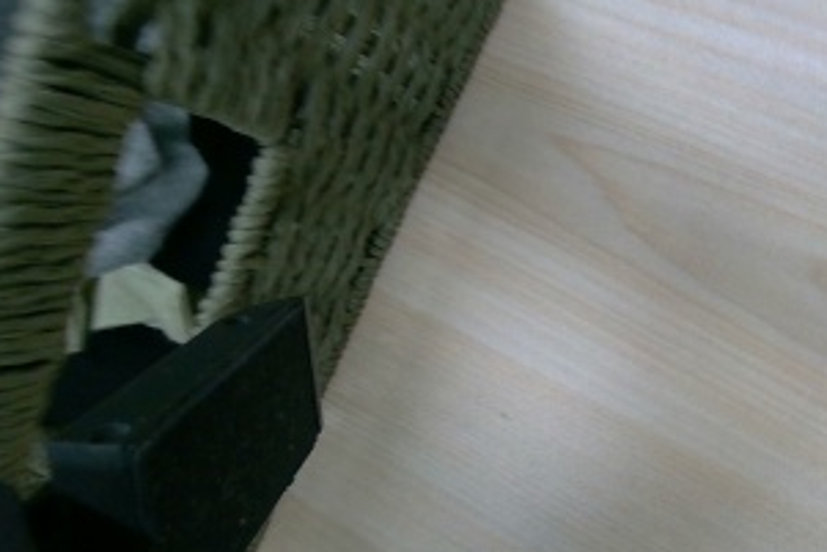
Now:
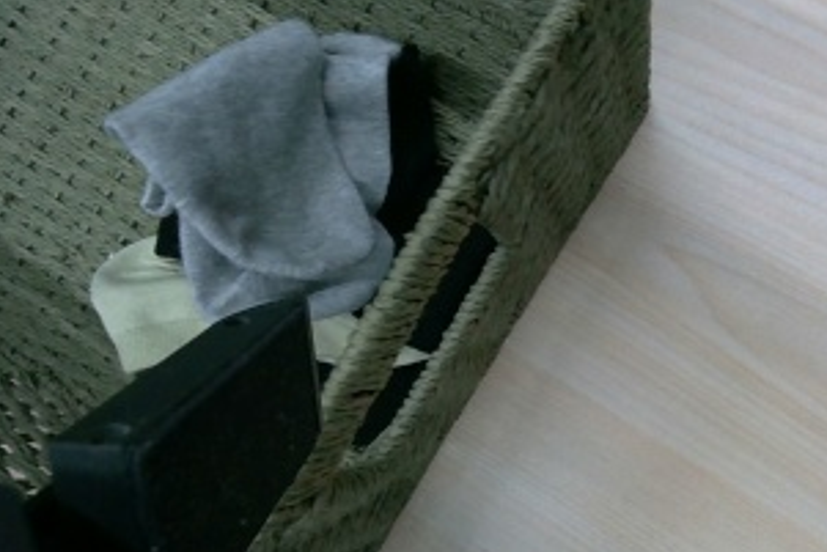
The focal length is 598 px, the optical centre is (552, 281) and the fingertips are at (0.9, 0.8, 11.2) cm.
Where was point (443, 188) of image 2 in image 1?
[14, 36]
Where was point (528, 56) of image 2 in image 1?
out of view
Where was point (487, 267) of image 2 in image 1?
[254, 179]
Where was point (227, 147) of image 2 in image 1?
out of view
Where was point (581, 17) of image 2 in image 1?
out of view
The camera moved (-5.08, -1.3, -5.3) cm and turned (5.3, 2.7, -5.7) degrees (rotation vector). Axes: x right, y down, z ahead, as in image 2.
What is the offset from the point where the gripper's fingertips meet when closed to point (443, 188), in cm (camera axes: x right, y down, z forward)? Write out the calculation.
In image 1: (14, 36)
Lens distortion: small
Without the rotation = (14, 36) rotated by (-5.3, -2.7, 5.7) degrees = (8, 36)
Parallax in x = 8 - 443 = -435 px
Pixels from centre = 8 - 552 = -544 px
Depth = (focal length * move right - pixels from centre * move ahead) / parallax = (598 * (-5.08) - (-544) * (-5.3)) / (-435) = (-3037.84 - 2883.2) / (-435) = -5921.04 / (-435) = 13.6 cm
Right of the camera = (x - centre x) * depth / focal length = (443 - 552) * 13.6 / 598 = -2.5 cm
Down from the camera = (y - centre y) * depth / focal length = (188 - 281) * 13.6 / 598 = -2.1 cm
From the fingertips = (right, down, depth) - fingertips = (-2.5, -2.1, 13.6) - (0.9, 0.8, 11.2) = (-3.4, -2.9, 2.4) cm
Would closing now pinch that exact spot? no
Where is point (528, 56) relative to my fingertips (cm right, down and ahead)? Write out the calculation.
In image 1: out of view, so can't triangulate
Depth ~ 13.6 cm
Right of the camera = (x - centre x) * depth / focal length = (528 - 552) * 13.6 / 598 = -0.5 cm
Down from the camera = (y - centre y) * depth / focal length = (56 - 281) * 13.6 / 598 = -5.1 cm
From the fingertips = (right, down, depth) - fingertips = (-0.5, -5.1, 13.6) - (0.9, 0.8, 11.2) = (-1.4, -5.9, 2.4) cm
Would closing now pinch that exact spot? no
